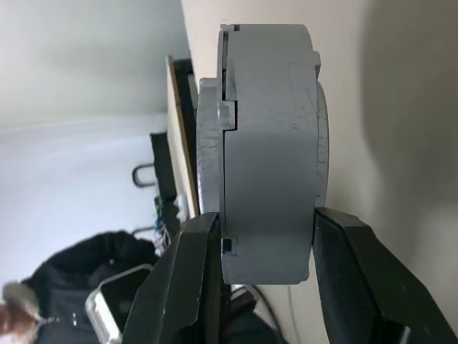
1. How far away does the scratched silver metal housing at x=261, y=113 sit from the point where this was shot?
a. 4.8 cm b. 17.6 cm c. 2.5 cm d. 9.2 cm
d. 9.2 cm
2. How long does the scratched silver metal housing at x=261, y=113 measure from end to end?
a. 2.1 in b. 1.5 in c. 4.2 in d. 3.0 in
d. 3.0 in
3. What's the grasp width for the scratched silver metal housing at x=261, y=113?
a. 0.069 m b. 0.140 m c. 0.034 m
c. 0.034 m
